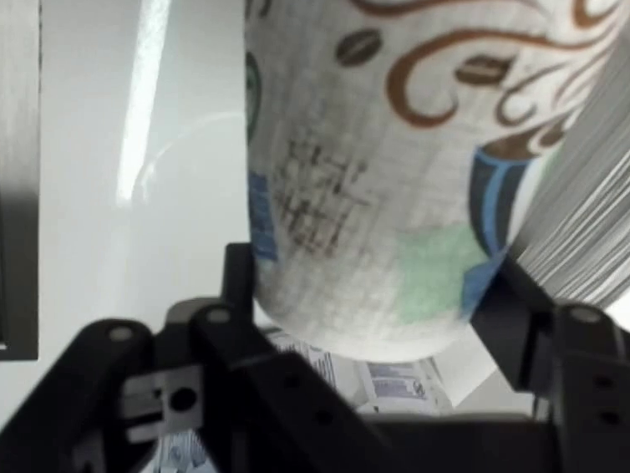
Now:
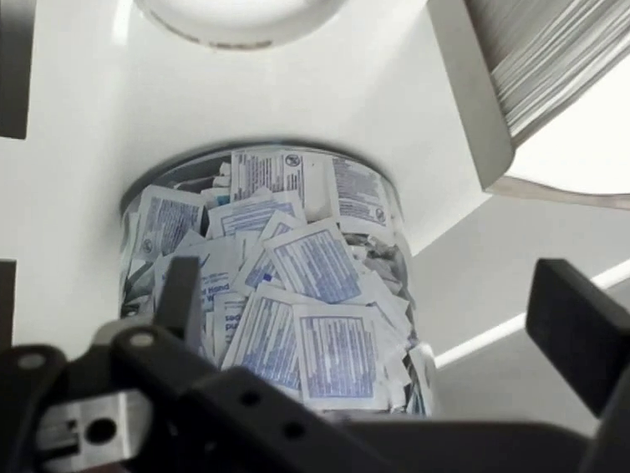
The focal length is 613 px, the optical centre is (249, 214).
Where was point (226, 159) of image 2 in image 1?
hidden
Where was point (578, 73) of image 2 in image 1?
[614, 271]
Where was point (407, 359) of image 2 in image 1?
out of view
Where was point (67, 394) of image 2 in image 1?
on the gripper
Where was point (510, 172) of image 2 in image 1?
hidden
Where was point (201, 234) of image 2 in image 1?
hidden
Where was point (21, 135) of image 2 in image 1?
[32, 357]
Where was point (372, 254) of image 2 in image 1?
hidden
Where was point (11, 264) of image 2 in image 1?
out of view
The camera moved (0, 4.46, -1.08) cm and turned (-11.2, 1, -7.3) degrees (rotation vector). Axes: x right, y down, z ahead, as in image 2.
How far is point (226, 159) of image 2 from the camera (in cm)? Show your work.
Same point in image 1: hidden, so can't triangulate
Depth by eye ≈ 39.4 cm
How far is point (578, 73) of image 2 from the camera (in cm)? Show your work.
Same point in image 1: (614, 271)
Lens distortion: small
With the camera's turn undone = (614, 271) rotated by (11.2, -1, 7.3) degrees = (595, 196)
Disparity in y = 196 − 73 = 123 px
Pixels from centre = 196 − 214 = -18 px
Depth = (focal length × move down − pixels from centre × move ahead) / disparity = (613 × 4.46 − (-18) × (-1.08)) / 123 = (2733.98 − 19.44) / 123 = 2714.54 / 123 = 22.1 cm
